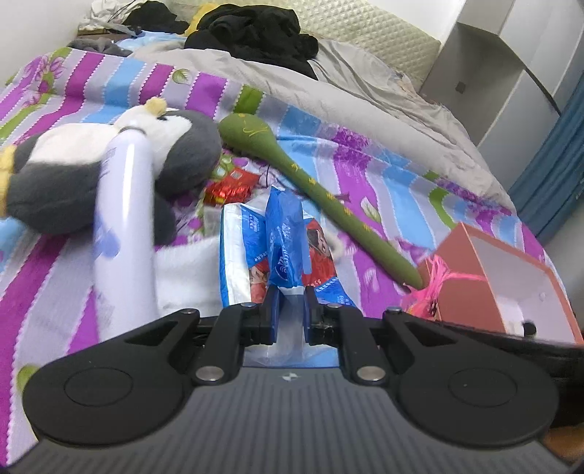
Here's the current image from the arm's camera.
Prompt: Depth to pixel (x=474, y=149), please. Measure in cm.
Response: 95.2 cm from the camera.

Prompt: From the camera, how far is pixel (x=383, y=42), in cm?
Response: I'd estimate 142.3 cm.

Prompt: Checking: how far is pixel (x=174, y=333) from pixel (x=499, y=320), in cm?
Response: Roughly 29.8 cm.

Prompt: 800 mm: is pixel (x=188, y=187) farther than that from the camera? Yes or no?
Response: No.

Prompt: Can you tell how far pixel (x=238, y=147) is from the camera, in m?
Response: I'd say 0.455 m.

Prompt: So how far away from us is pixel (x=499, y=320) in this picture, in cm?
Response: Pixel (x=499, y=320) sits about 21.4 cm away.

